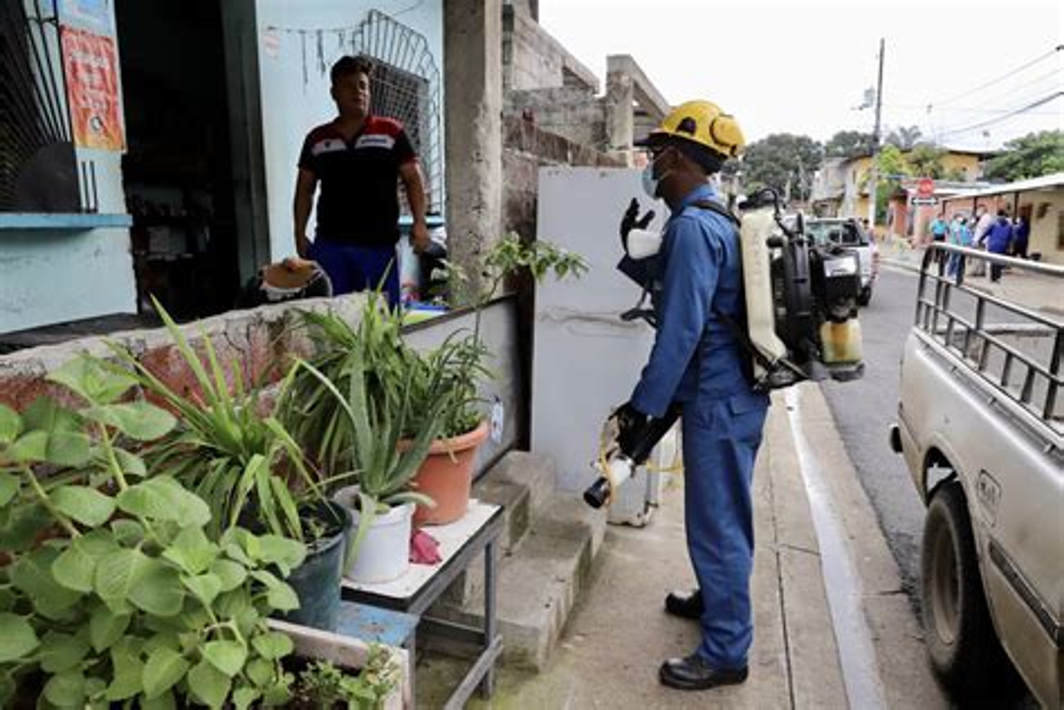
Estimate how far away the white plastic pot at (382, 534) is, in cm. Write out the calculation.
Edge pixels: (357, 485), (357, 584)
True size ≈ 25.6 cm
Size in the image = 584 − 485 = 99 px
Focal length ≈ 740 px
Distance = focal length × true size ÷ size in the image = 740 × 25.6 ÷ 99 = 191.4 cm
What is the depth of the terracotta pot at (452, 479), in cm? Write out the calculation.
Edge pixels: (480, 421), (452, 523)
True size ≈ 32.2 cm
Size in the image = √((480 − 452)² + (523 − 421)²) = 106 px
Distance = focal length × true size ÷ size in the image = 740 × 32.2 ÷ 106 = 224.8 cm
